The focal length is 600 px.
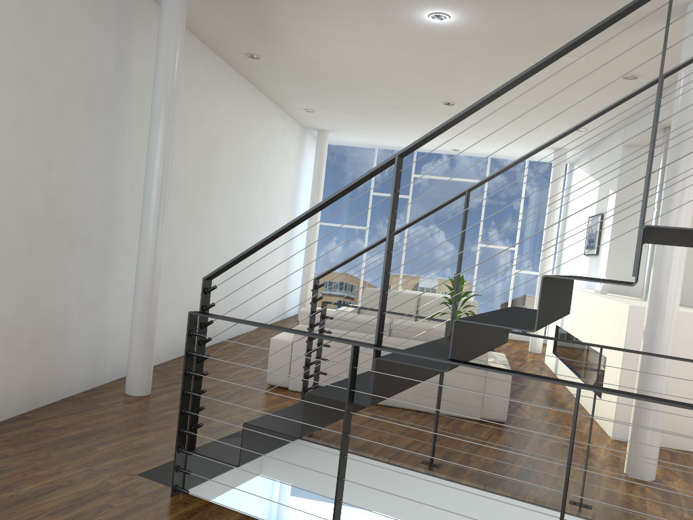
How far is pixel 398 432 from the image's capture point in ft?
11.1

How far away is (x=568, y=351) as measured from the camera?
5.41 m

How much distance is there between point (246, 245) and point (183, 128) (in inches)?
69.4

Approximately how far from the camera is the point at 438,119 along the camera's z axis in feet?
20.2

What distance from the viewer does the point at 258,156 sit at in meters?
5.96

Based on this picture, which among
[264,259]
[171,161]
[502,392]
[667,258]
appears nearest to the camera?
[667,258]

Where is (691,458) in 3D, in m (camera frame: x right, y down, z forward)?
(2.02, 1.07, 3.51)

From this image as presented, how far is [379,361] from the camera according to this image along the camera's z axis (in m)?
2.01

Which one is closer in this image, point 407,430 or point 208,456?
point 208,456

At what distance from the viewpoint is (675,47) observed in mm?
3581

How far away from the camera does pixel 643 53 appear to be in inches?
147

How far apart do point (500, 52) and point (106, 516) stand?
11.6 feet

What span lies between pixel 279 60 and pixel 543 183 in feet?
15.0

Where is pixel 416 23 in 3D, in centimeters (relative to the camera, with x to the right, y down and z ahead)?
(43, -153, 365)

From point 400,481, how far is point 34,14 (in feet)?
9.16

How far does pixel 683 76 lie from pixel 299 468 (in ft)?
9.15

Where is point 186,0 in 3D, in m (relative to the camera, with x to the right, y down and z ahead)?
(-0.93, -1.60, 3.48)

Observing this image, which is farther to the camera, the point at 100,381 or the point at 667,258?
the point at 100,381

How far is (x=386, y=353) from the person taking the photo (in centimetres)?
392

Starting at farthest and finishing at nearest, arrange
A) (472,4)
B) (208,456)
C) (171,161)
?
(171,161), (472,4), (208,456)

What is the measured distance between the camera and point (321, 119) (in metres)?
6.82

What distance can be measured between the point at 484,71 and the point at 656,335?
7.74 ft

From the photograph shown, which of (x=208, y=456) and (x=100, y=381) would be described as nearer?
(x=208, y=456)
